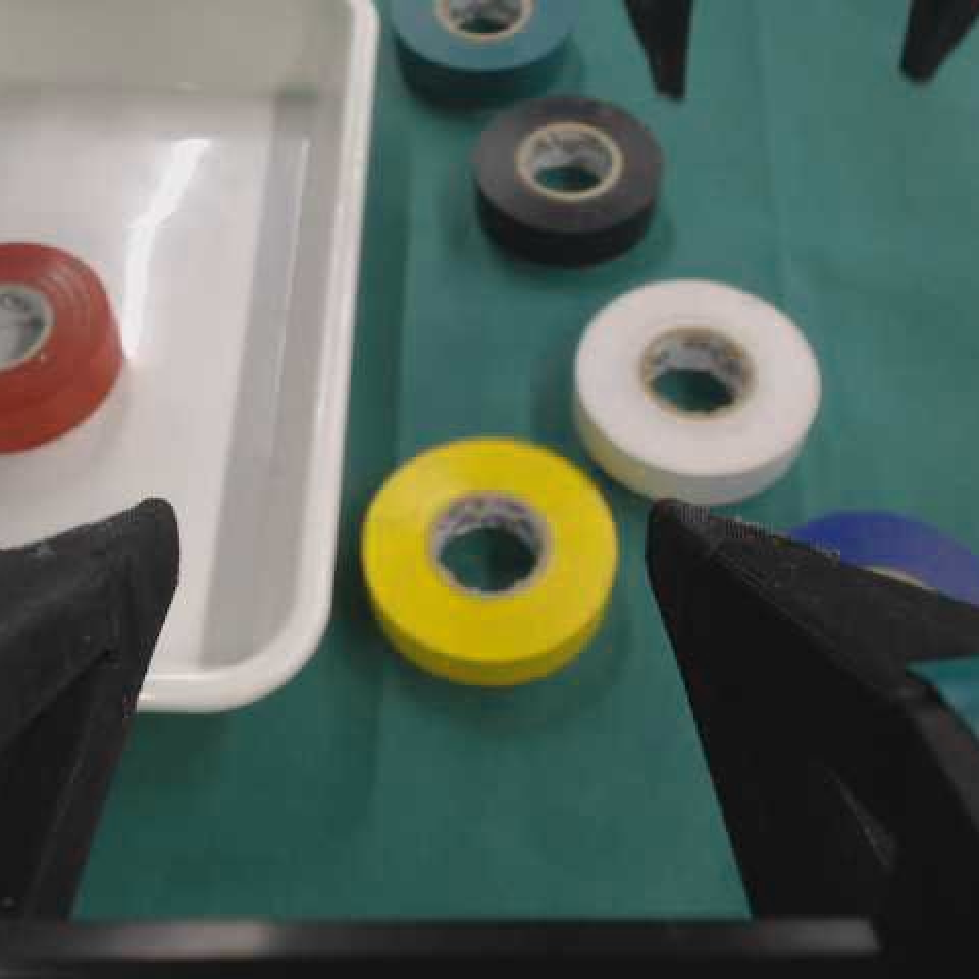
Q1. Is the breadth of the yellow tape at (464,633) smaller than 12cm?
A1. yes

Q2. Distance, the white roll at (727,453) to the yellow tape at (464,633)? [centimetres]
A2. approximately 10.0cm

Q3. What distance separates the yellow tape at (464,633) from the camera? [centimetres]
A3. approximately 36.7cm

